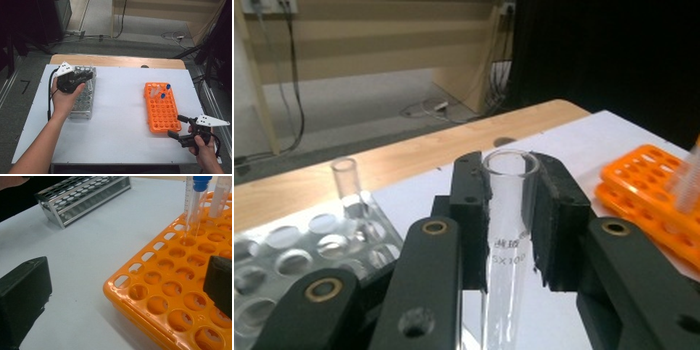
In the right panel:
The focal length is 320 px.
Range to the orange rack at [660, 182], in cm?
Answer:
Roughly 34.8 centimetres.
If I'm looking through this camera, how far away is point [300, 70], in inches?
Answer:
Approximately 52.5 inches.
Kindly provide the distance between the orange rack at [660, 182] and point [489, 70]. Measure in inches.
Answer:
Just about 64.9 inches.
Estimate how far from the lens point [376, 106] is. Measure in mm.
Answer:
Maybe 1953 millimetres.
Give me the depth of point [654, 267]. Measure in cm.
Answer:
Maybe 6.0 centimetres.
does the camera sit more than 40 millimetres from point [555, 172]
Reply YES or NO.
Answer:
YES
